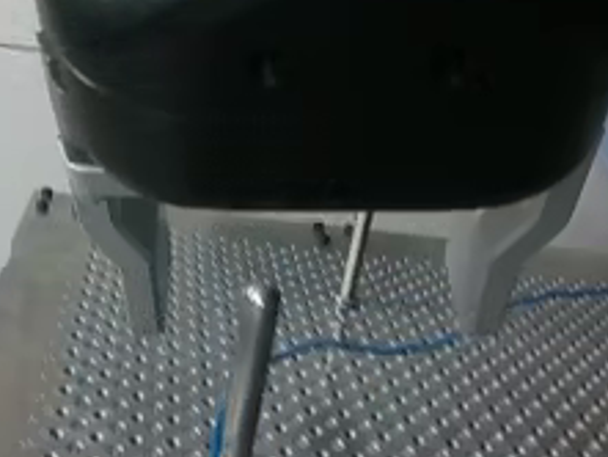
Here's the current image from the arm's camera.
**From the camera's point of view, which is nearer: the surface at (381, 282) or the surface at (334, 441)?**
The surface at (334, 441).

**Please tell me the depth of the surface at (304, 373) as seen from the camera. In mm, please. Roughly is fine.**
About 520 mm.

**does the surface at (595, 406) sit closer to the lens than the surface at (529, 268) does
True or false?**
True.

**Assess if the surface at (452, 345) is at a larger distance from the camera than the surface at (579, 284). True or false?**
False.

**how far between the surface at (334, 441) and the surface at (529, 268)
In mm, please. Roughly is fine.**
About 365 mm.

